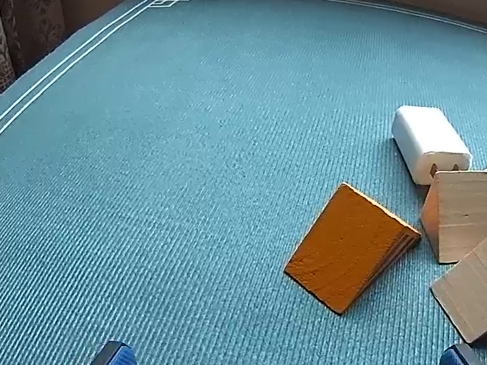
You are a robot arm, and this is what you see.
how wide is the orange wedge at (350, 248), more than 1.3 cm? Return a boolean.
true
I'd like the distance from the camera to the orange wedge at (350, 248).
The orange wedge at (350, 248) sits about 14.2 cm away.
